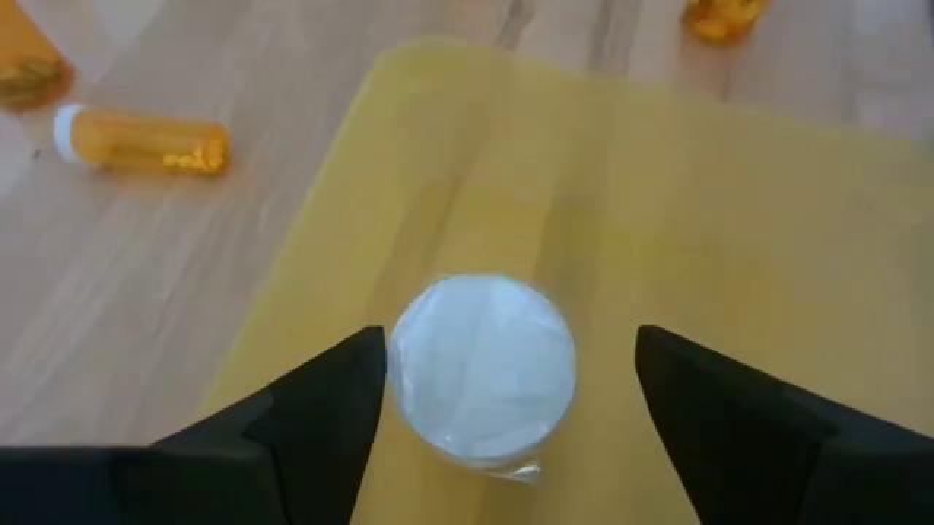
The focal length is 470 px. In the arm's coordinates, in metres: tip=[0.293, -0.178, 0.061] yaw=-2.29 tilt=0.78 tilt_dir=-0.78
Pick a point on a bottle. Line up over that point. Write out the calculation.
Bottle: pixel (482, 371)
Where the gripper would land: (511, 355)
Gap right in the picture ≈ -0.007 m
Gap up in the picture ≈ -0.004 m
Picture right, in the arm's axes = (cos(yaw), sin(yaw)) = (cos(-2.29), sin(-2.29)) = (-0.659, -0.752)
Picture up, in the arm's axes = (-sin(yaw), cos(yaw)) = (0.752, -0.659)
Move = gap right × picture right + gap up × picture up = -0.007 × (-0.659, -0.752) + (-0.004) × (0.752, -0.659) = (0.002, 0.008) m
Target = tip + move = (0.293, -0.178) + (0.002, 0.008) = (0.295, -0.170) m
Distance to move = √(0.002² + 0.008²) = 0.008 m
Already lined up (within 0.02 m)? 0.008 < 0.02, so yes
